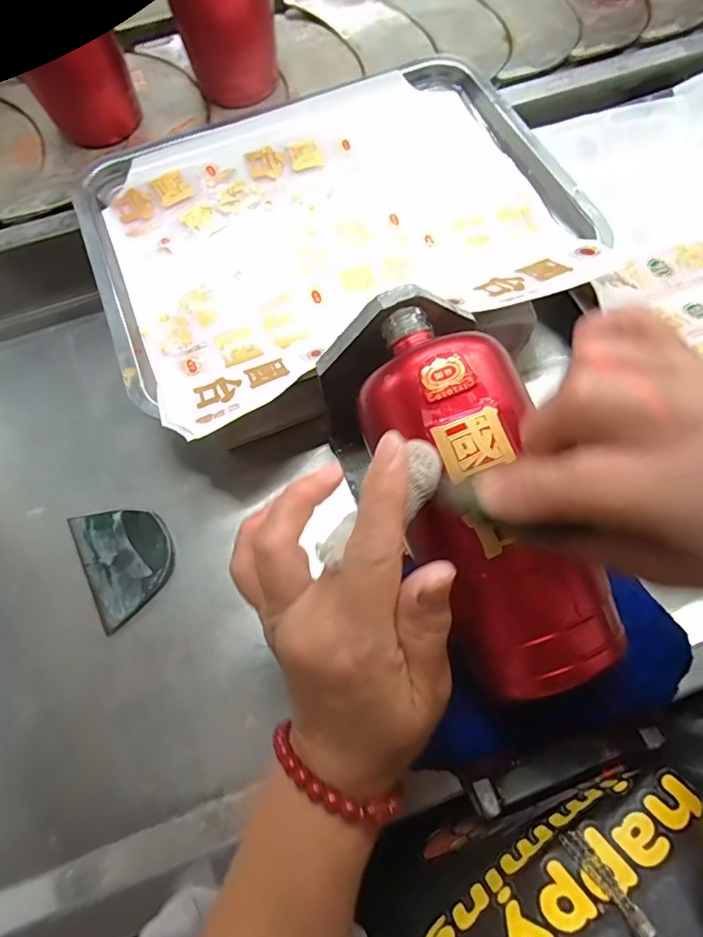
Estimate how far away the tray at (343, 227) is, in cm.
37.6
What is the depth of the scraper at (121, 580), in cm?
34.5
